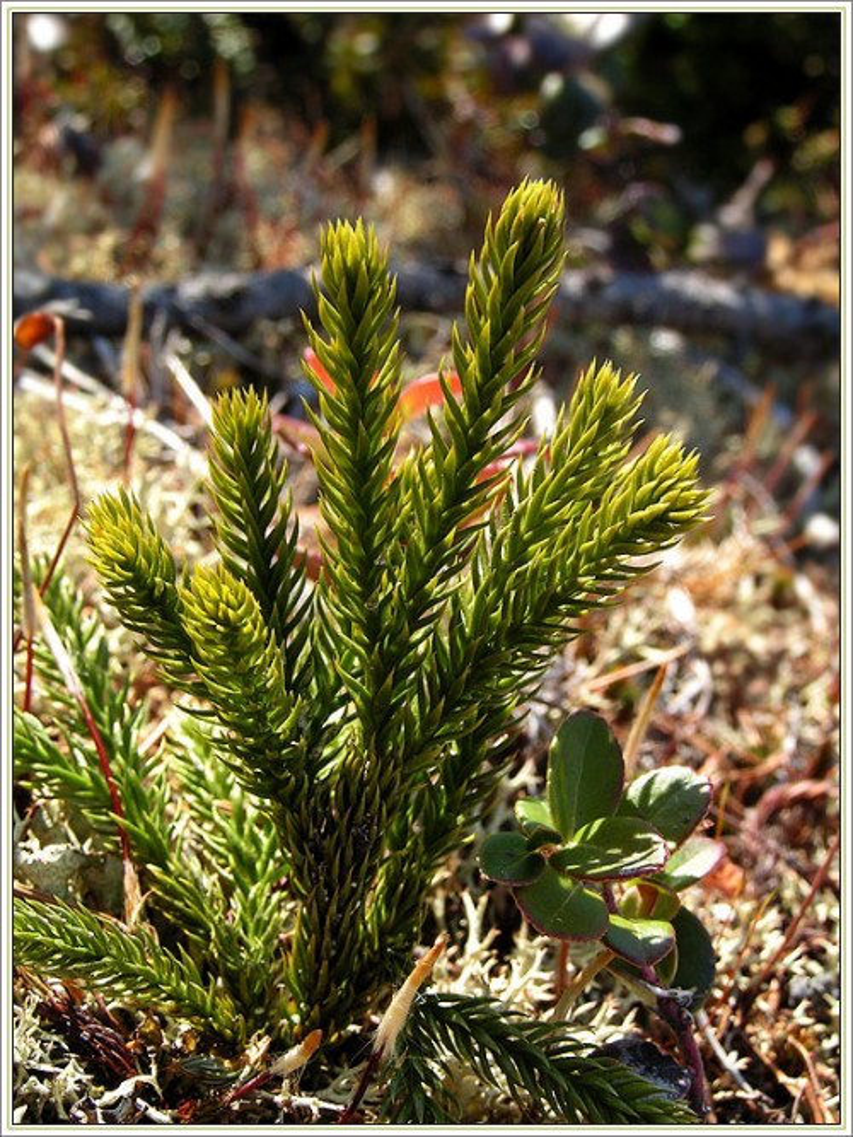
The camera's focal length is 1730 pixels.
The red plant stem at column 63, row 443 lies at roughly 8.3 in from the camera.
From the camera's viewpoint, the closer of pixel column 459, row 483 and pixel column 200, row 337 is pixel column 459, row 483.
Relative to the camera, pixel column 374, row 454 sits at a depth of 6.3 in.
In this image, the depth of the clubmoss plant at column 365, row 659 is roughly 6.5 in.
